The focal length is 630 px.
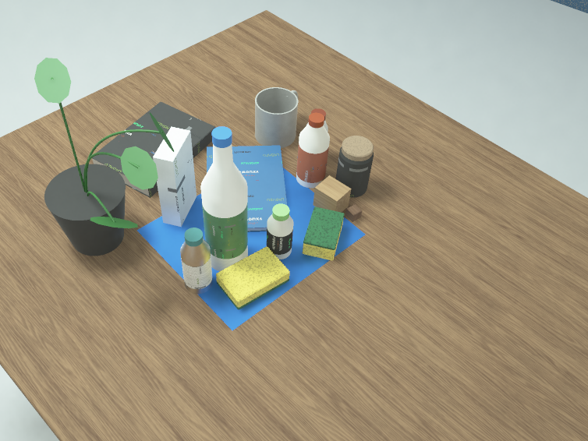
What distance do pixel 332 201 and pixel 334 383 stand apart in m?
0.362

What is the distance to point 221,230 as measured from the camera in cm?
105.2

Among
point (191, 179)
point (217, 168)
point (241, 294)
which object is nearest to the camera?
point (217, 168)

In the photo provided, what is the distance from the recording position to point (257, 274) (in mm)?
1108

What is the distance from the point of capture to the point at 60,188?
42.97 inches

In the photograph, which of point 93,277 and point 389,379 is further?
point 93,277

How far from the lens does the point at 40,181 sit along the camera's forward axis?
49.84 inches

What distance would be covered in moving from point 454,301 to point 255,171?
476 mm

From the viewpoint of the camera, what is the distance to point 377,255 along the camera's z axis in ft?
3.891

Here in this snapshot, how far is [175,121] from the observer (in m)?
1.364

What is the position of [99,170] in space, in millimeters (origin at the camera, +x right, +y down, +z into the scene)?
(-349, -90, 1125)

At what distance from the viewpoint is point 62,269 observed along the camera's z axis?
112.8 cm

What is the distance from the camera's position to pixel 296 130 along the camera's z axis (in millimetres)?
1411

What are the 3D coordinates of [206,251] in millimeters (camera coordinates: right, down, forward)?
(-146, 51, 1043)

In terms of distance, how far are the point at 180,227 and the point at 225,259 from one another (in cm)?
14.6

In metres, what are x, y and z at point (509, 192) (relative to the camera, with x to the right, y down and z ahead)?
(0.453, -0.060, 1.317)

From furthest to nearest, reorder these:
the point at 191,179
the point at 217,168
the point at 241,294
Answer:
the point at 191,179
the point at 241,294
the point at 217,168

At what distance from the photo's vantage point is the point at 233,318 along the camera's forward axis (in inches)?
42.48

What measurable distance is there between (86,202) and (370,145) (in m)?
0.535

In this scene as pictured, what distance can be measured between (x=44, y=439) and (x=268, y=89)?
120.6 centimetres

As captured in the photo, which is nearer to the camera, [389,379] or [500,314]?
[389,379]

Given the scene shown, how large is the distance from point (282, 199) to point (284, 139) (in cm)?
16.6
